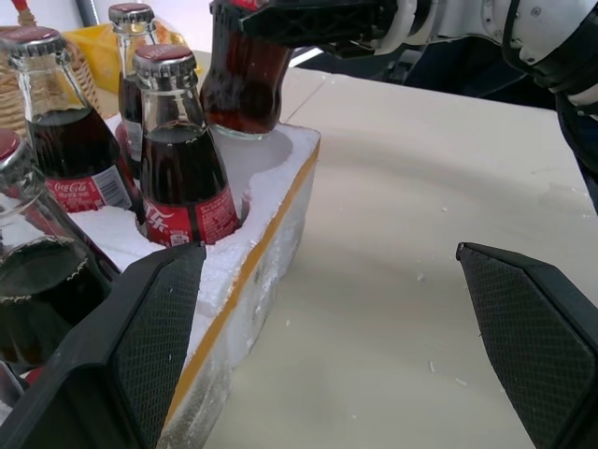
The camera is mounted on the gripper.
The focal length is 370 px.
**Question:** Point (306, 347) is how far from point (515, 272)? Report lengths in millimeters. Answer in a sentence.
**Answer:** The straight-line distance between point (515, 272) and point (306, 347) is 204 mm.

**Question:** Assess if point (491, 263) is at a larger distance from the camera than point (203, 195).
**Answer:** No.

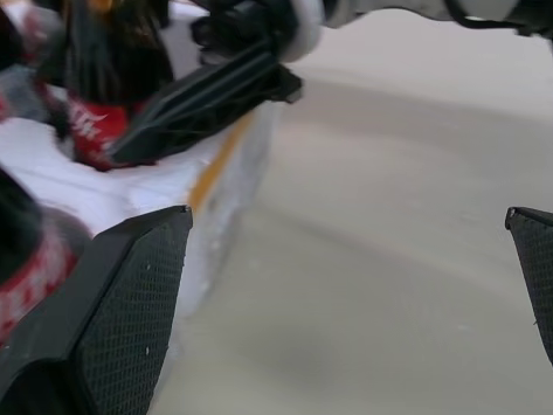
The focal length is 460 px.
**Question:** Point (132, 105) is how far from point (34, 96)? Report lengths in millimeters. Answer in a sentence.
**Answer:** The straight-line distance between point (34, 96) and point (132, 105) is 67 mm.

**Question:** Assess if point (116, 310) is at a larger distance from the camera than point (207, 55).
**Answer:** No.

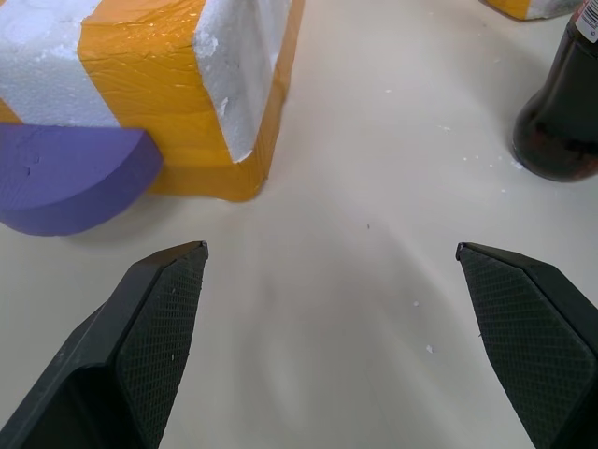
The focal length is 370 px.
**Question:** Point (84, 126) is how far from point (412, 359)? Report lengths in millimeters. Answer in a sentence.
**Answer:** The straight-line distance between point (412, 359) and point (84, 126) is 187 mm.

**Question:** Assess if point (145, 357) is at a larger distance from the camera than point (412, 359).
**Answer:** No.

